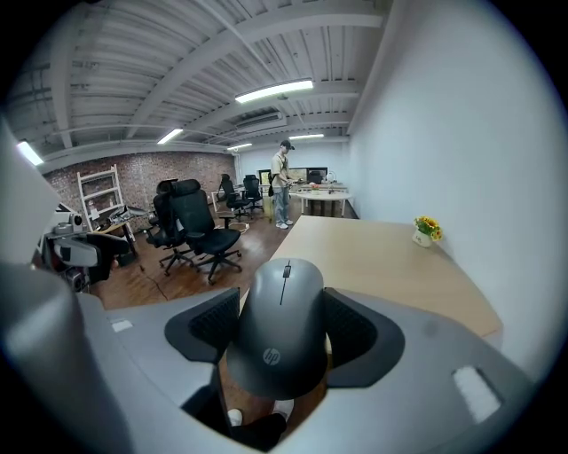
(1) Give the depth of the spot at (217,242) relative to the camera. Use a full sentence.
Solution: The spot at (217,242) lies at roughly 1.47 m from the camera.
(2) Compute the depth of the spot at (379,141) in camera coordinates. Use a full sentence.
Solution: The distance from the camera to the spot at (379,141) is 1.65 m.
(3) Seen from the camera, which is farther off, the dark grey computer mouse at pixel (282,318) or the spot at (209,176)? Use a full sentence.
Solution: Looking at the dark grey computer mouse at pixel (282,318) and the spot at (209,176), the one further back is the spot at (209,176).
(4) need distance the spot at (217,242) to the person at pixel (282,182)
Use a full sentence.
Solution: Measured point to point, the spot at (217,242) and the person at pixel (282,182) are 1.73 m apart.
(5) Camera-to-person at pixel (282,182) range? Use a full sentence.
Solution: The depth of the person at pixel (282,182) is 2.60 m.
